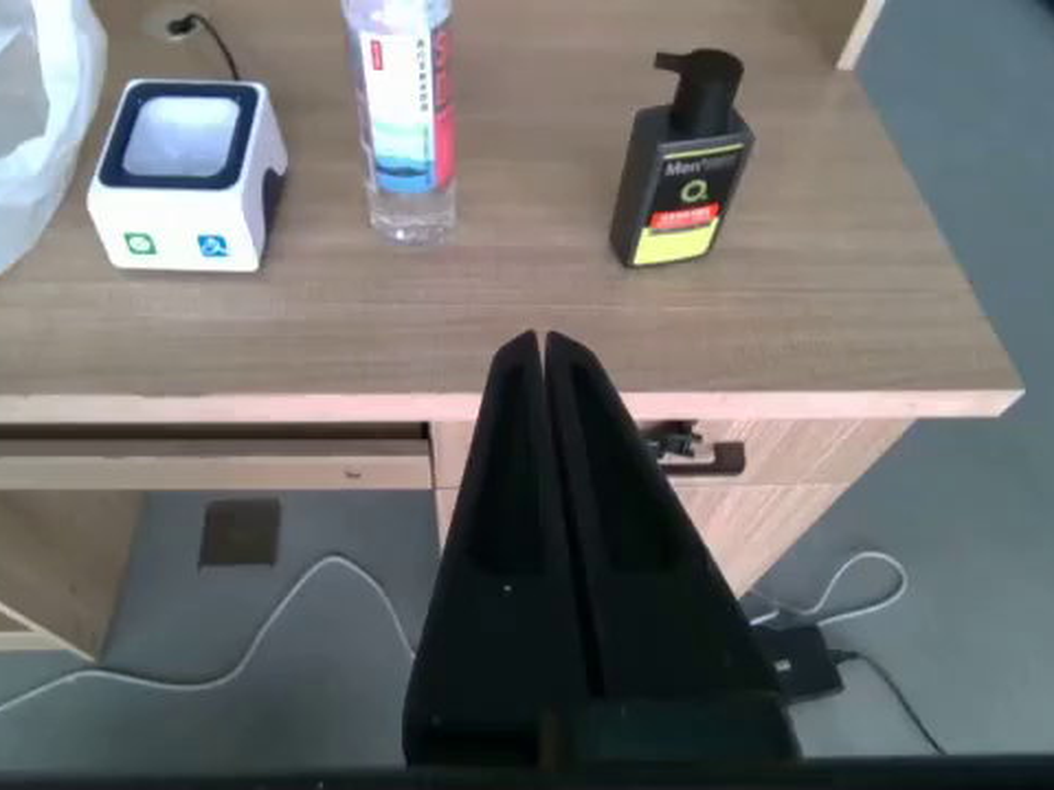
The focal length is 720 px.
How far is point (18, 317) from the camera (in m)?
0.445
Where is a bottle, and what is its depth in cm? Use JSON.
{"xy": [692, 139], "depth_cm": 41.2}
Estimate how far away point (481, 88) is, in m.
0.598
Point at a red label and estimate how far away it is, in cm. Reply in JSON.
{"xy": [684, 218], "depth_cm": 46.0}
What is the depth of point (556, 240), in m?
0.507
